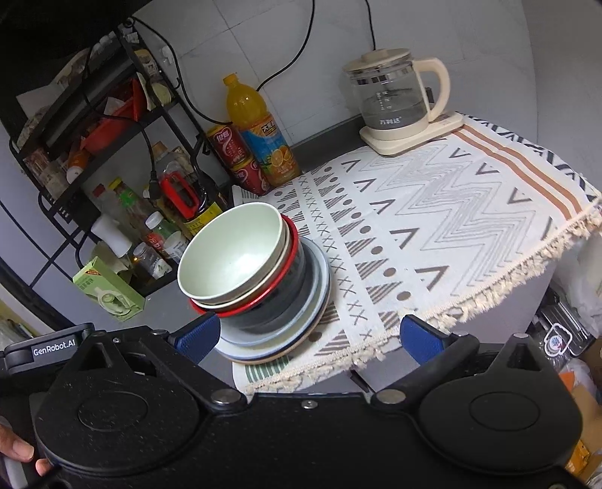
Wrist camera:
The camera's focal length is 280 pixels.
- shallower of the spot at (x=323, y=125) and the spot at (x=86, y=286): The spot at (x=86, y=286)
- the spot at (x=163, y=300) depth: 56.8 centimeters
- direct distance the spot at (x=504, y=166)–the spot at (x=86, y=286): 89.7 centimeters
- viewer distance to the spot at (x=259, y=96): 53.1 centimeters
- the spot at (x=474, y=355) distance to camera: 7.7 centimeters
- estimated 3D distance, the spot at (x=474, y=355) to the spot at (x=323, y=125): 70.0 centimeters
